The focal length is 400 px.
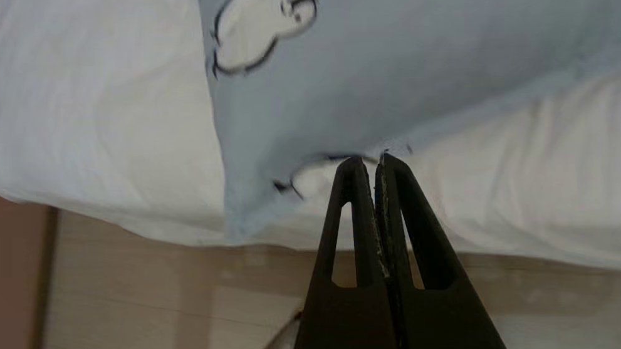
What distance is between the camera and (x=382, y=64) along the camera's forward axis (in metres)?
0.273

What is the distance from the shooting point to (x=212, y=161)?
0.483 meters

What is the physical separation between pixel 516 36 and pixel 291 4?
0.153 m

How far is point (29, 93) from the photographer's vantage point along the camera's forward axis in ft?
2.276

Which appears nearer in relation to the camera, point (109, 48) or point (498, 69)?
point (498, 69)

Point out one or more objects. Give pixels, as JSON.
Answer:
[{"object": "pale wooden floor", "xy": [569, 332]}]

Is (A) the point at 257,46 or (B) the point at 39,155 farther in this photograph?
(B) the point at 39,155

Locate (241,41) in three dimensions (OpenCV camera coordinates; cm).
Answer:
(-5.2, -10.3, 31.9)

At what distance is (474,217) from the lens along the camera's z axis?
0.343 metres

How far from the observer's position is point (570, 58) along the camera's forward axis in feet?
0.835

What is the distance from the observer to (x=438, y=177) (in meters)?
0.349

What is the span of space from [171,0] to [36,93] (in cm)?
29.8

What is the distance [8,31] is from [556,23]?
2.851ft

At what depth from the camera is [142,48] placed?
1.881ft

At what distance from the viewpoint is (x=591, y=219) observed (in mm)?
296

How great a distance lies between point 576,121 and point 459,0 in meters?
0.142

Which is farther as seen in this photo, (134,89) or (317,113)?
(134,89)

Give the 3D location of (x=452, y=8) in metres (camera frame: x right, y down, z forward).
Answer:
(0.089, -0.104, 0.248)
